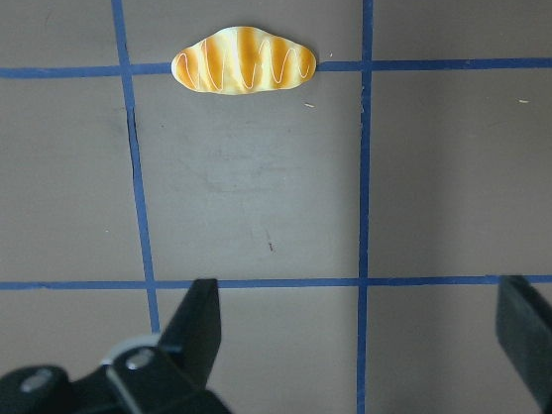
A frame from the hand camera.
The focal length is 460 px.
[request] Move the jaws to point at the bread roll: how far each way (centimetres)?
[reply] 9.1 to the left and 8.3 up
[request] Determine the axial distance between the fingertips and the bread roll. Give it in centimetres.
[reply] 28.7
